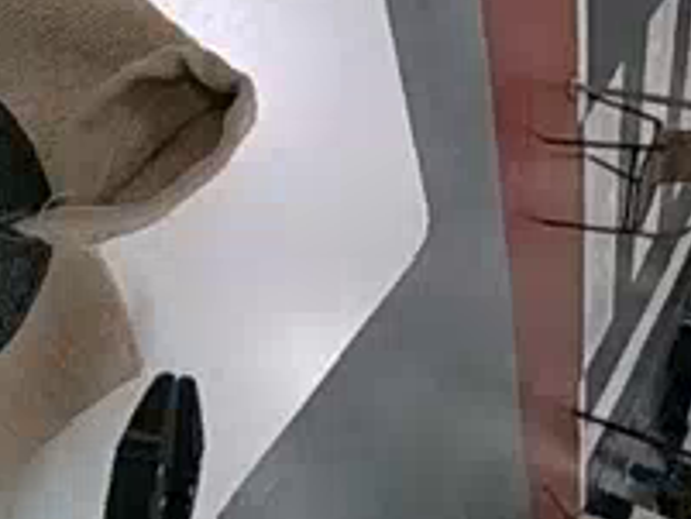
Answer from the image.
Q: Distance of the surface at 634,84 from the lens? No need to be exact.
A: 438 cm
Q: Distance of the surface at 634,403 from the lens? No need to be exact.
A: 719 cm
Q: Distance of the surface at 658,70 from the lens? No need to be exact.
A: 469 cm
